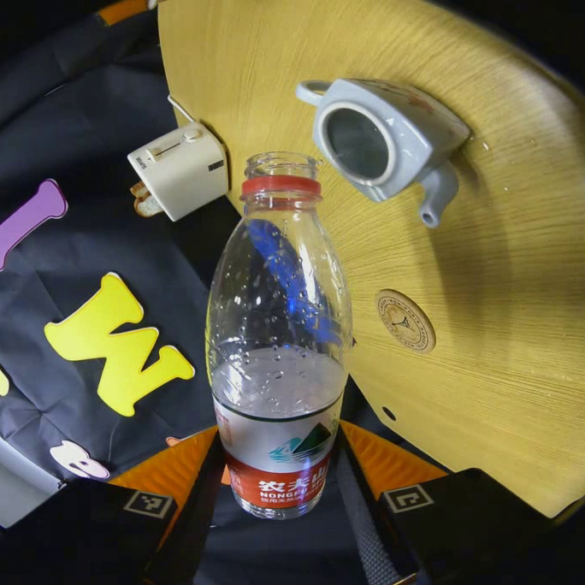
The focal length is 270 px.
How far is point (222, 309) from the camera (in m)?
0.090
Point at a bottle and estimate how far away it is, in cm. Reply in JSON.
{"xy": [280, 298], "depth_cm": 8.5}
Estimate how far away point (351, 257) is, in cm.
33.1
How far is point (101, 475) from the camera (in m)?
0.642
